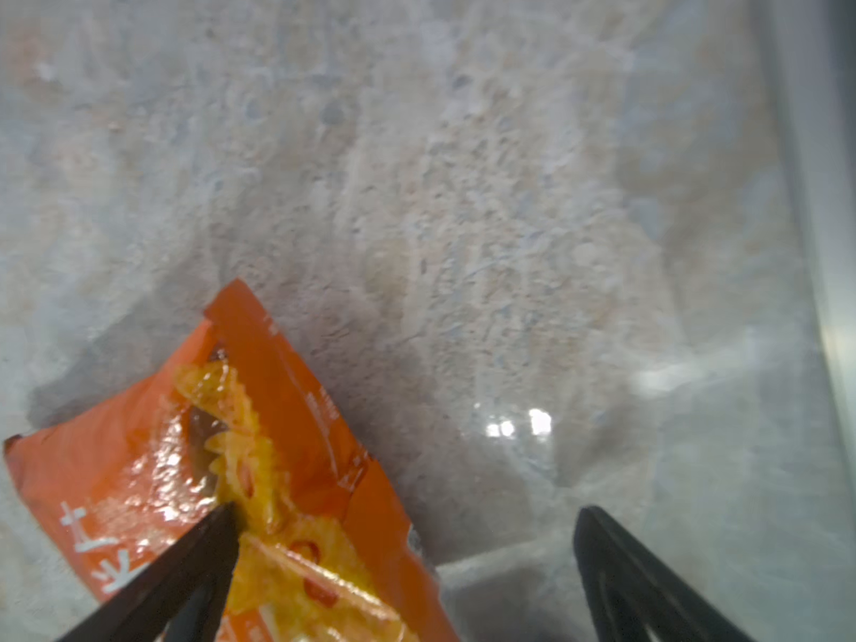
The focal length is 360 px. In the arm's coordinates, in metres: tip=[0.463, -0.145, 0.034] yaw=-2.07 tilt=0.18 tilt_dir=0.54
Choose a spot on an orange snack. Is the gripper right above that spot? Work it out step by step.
Orange snack: pixel (143, 483)
Spot straight below the gripper: (414, 526)
Gap right in the picture: about -0.066 m
Gap up in the picture: about 0.014 m
Picture right, in the arm's axes = (cos(yaw), sin(yaw)) = (cos(-2.07), sin(-2.07)) = (-0.479, -0.878)
Picture up, in the arm's axes = (-sin(yaw), cos(yaw)) = (0.878, -0.479)
Move = gap right * picture right + gap up * picture up = -0.066 * (-0.479, -0.878) + 0.014 * (0.878, -0.479) = (0.044, 0.051) m
Target = tip + move = (0.463, -0.145) + (0.044, 0.051) = (0.507, -0.094) m
Length of the move = sqrt(0.044^2 + 0.051^2) = 0.067 m
Lined up (within 0.02 m)? 0.067 >= 0.02, so no
